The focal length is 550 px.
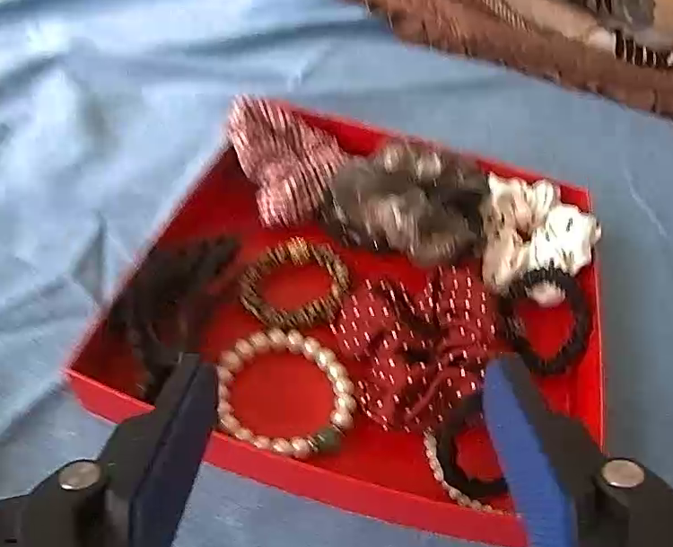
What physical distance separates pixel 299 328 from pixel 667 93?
1.619ft

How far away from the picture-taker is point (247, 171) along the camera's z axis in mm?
326

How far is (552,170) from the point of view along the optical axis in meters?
0.415

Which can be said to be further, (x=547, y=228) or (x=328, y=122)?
(x=328, y=122)

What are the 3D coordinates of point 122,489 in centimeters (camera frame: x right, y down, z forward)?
(-3.2, 3.3, 7.4)

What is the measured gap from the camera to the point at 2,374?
0.777 feet

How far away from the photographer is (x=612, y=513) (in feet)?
0.230

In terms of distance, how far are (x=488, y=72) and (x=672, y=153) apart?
20.7 cm

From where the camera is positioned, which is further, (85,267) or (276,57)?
(276,57)

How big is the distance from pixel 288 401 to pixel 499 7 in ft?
1.531

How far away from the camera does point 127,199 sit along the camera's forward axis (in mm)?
338

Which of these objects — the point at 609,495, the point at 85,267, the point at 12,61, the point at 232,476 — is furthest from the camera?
the point at 12,61

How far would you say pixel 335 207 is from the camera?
28.8 centimetres

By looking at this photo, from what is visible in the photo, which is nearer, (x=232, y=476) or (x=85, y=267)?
(x=232, y=476)

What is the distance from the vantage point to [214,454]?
22.3 cm

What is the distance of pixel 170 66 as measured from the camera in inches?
17.41

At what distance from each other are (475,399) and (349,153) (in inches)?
8.01

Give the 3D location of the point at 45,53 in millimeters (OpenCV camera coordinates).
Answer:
(-265, -191, 417)

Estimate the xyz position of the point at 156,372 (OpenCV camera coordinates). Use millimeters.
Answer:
(-77, 43, 225)

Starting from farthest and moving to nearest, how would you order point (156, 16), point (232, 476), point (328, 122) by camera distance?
point (156, 16) > point (328, 122) > point (232, 476)

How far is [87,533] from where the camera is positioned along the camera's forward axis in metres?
0.068

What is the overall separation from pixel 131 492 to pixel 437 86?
463 millimetres

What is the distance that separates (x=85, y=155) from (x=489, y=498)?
1.096ft
